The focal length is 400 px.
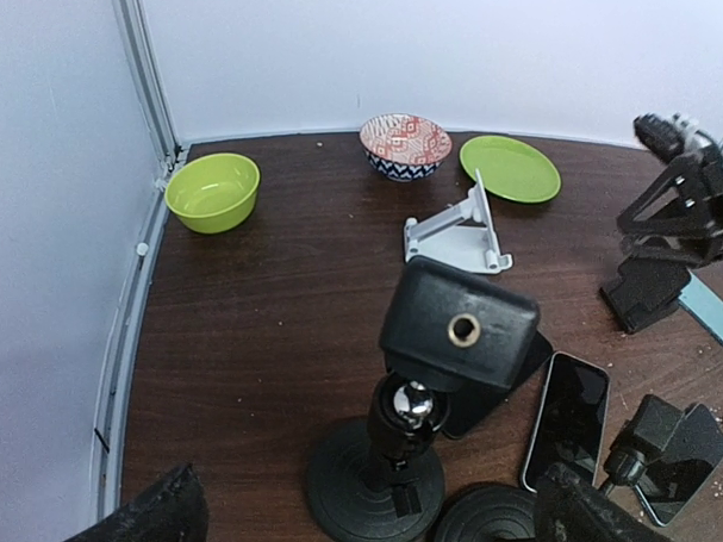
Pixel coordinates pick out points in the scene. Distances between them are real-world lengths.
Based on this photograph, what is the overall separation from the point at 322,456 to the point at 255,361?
0.114m

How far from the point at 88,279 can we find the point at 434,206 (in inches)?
16.50

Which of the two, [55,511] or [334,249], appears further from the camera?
[334,249]

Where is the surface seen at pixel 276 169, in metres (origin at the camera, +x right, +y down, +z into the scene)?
(-0.116, -0.139, 0.531)

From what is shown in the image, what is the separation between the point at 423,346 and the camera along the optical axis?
0.303ft

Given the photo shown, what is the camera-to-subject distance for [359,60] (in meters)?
0.534

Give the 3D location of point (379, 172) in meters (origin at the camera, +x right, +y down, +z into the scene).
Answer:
(0.024, -0.134, 0.532)

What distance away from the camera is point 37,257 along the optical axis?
28.3cm

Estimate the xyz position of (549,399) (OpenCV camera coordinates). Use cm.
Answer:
(17.7, 12.0, 33.5)

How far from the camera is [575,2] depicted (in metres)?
0.459

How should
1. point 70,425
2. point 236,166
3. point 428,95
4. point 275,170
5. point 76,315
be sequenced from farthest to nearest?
point 428,95 > point 275,170 > point 236,166 > point 76,315 > point 70,425

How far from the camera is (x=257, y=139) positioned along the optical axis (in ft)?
1.893

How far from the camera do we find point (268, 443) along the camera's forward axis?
1.024 feet

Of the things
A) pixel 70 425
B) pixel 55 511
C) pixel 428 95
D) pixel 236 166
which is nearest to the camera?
pixel 55 511

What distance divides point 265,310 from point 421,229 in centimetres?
18.3

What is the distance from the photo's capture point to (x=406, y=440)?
0.128 meters

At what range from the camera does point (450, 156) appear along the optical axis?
1.848 ft

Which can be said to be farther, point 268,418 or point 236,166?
point 236,166

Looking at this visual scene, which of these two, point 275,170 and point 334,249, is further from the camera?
point 275,170

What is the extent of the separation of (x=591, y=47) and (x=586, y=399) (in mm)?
551

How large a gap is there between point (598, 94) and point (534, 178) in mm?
258

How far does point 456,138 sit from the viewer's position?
0.603 metres

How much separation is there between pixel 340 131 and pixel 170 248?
327 mm
